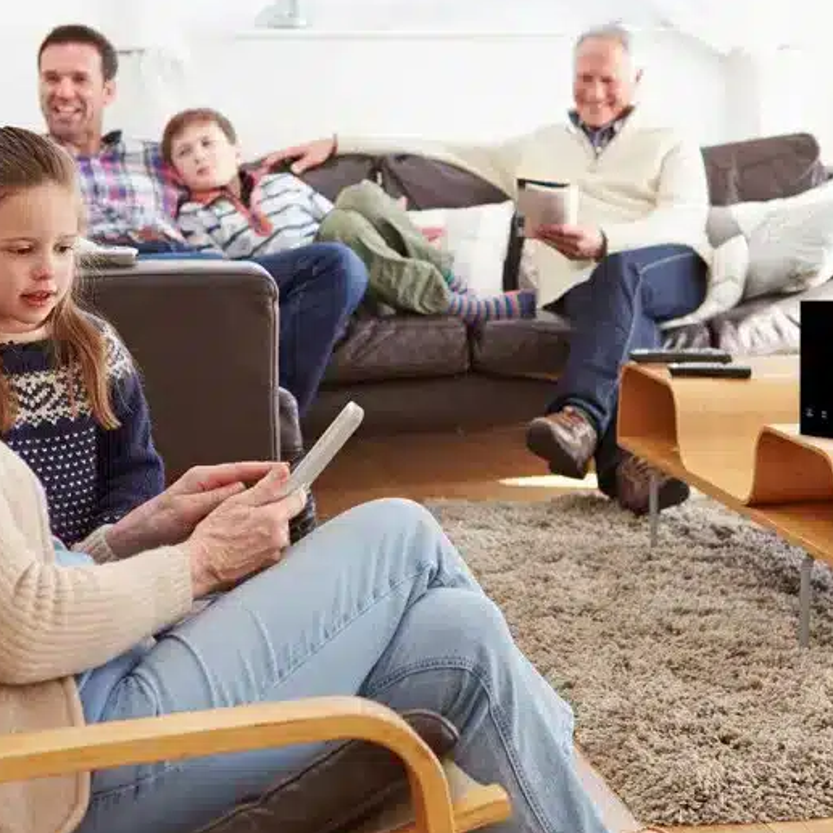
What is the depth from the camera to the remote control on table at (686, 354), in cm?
468.8
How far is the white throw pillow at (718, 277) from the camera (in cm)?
567.6
